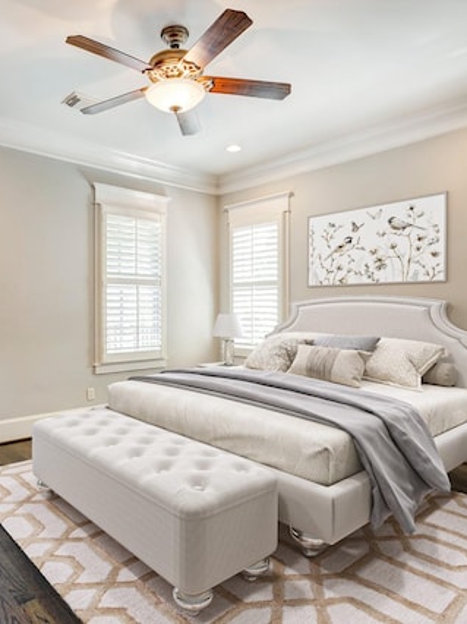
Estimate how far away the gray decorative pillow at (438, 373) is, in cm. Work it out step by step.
Endpoints: (422, 377), (458, 376)
True size: about 27.8 cm
Size in pixels = sqrt((458 - 422)^2 + (377 - 376)^2) = 36 px
Focal length: about 450 px
Depth = focal length * true size / size in pixels = 450 * 27.8 / 36 = 347.5 cm
